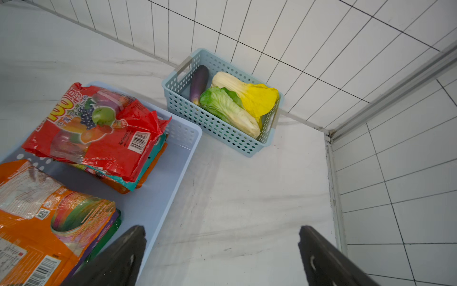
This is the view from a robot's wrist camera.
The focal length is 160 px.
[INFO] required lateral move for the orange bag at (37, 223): left
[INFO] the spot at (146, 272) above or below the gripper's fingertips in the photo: below
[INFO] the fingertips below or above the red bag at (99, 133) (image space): below
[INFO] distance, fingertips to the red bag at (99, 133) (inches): 9.8
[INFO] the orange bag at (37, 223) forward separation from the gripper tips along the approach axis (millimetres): 78
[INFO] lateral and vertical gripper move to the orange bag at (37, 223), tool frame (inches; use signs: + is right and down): [-9.6, 3.6]
